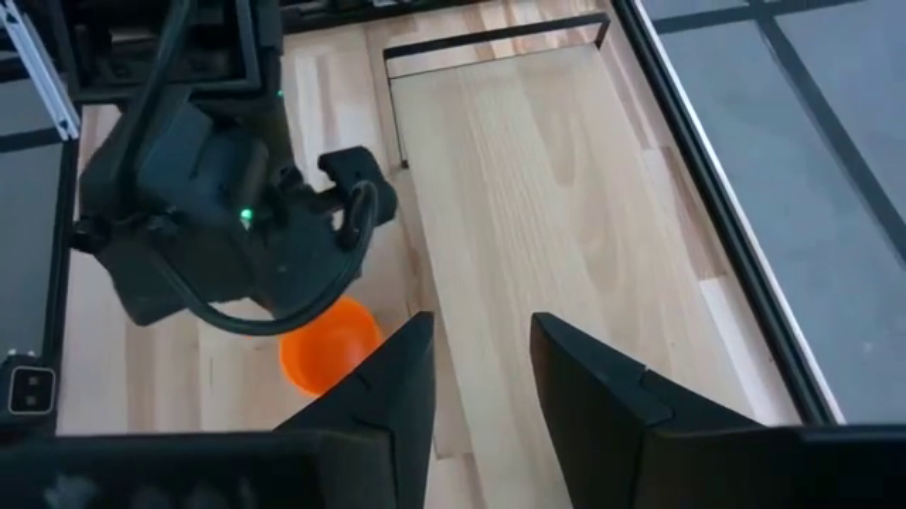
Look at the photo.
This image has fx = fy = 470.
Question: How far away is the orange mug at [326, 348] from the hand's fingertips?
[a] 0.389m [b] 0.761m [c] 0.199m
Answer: a

